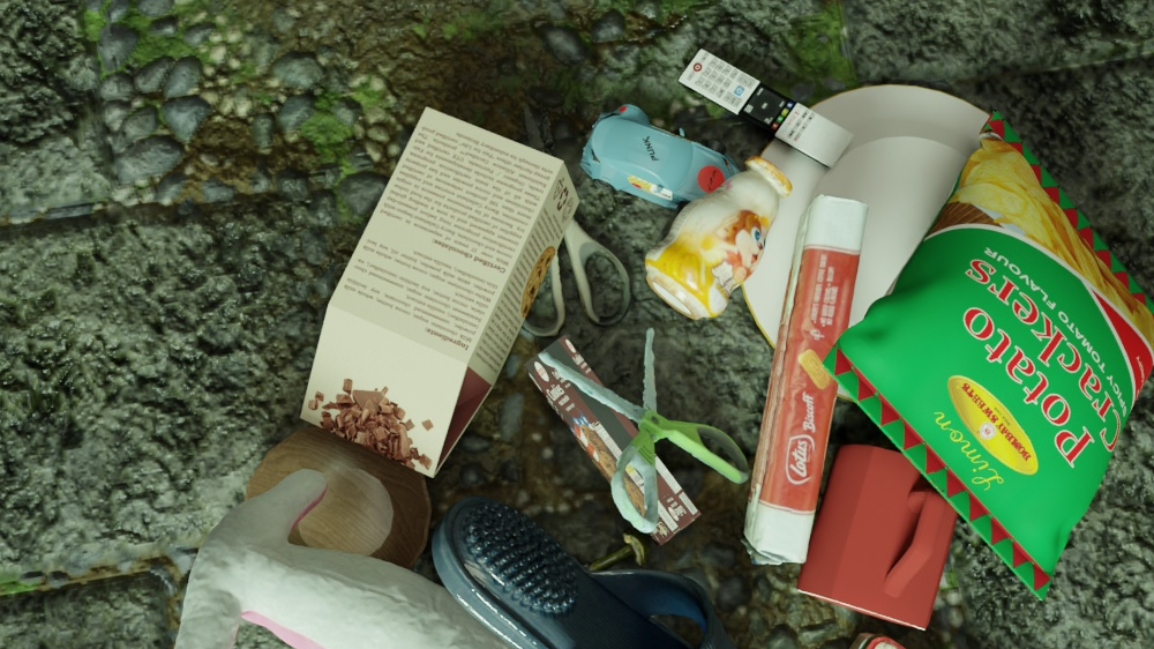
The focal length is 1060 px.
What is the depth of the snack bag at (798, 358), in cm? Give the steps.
Edge pixels: (839, 198), (770, 565)
Actual span across the line of sight ~ 23.5 cm
Apparent span = sqrt((839 - 770)**2 + (565 - 198)**2) = 373 px
Depth = focal length * actual span / apparent span = 1060 * 23.5 / 373 = 66.8 cm
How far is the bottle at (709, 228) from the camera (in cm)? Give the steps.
Edge pixels: (775, 165), (668, 305)
Actual span across the line of sight ~ 11.5 cm
Apparent span = sqrt((775 - 668)**2 + (305 - 165)**2) = 176 px
Depth = focal length * actual span / apparent span = 1060 * 11.5 / 176 = 69.3 cm
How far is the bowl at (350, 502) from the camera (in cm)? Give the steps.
Edge pixels: (256, 467), (427, 542)
Actual span across the line of sight ~ 11.9 cm
Apparent span = sqrt((427 - 256)**2 + (542 - 467)**2) = 187 px
Depth = focal length * actual span / apparent span = 1060 * 11.9 / 187 = 67.5 cm
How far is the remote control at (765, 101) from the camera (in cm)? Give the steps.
Edge pixels: (688, 65), (843, 152)
Actual span across the line of sight ~ 12.1 cm
Apparent span = sqrt((843 - 688)**2 + (152 - 65)**2) = 178 px
Depth = focal length * actual span / apparent span = 1060 * 12.1 / 178 = 72.1 cm
